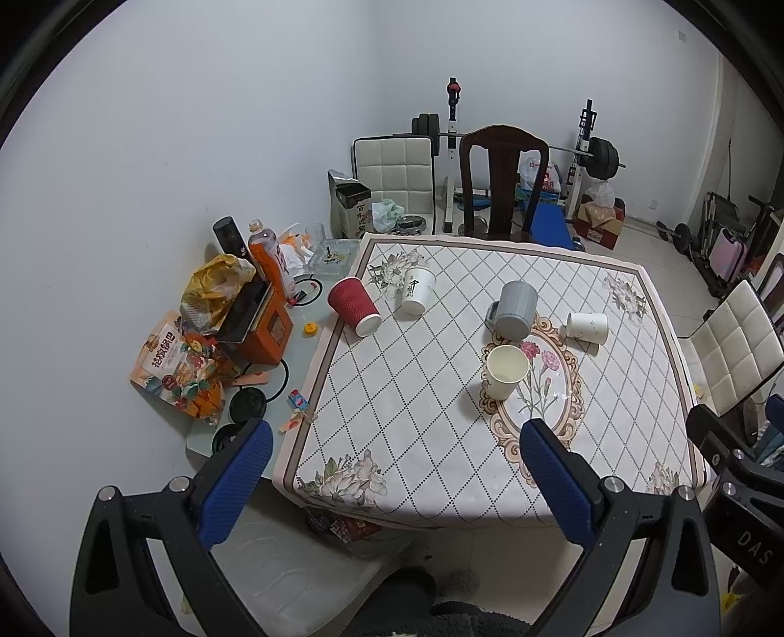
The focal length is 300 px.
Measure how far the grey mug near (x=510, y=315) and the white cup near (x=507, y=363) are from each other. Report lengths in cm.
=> About 10.9 centimetres, straight-line.
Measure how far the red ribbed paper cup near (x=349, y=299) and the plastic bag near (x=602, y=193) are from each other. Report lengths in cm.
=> About 214.3 centimetres, straight-line.
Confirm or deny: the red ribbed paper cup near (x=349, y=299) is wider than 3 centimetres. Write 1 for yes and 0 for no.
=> 1
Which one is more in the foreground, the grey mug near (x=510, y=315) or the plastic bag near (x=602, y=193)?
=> That would be the grey mug.
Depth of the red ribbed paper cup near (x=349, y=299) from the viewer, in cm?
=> The depth is 60.5 centimetres.
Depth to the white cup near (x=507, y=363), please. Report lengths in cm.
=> Close to 47.8 centimetres.
